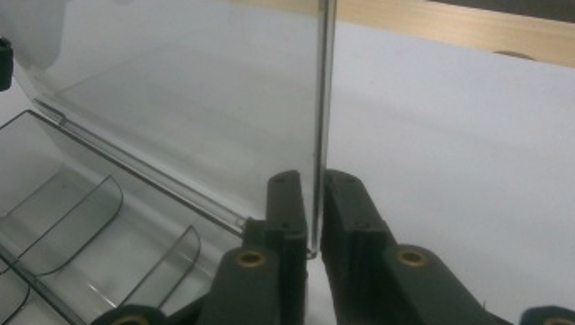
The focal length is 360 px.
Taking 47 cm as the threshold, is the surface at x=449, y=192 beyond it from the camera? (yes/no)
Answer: no
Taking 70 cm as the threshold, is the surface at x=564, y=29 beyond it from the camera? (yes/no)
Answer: no
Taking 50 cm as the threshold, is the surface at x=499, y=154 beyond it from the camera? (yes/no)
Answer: no
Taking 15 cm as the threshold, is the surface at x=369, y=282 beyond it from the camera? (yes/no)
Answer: no
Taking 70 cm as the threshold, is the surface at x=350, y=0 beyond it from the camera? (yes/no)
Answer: no
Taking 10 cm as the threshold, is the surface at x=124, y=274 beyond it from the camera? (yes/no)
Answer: yes
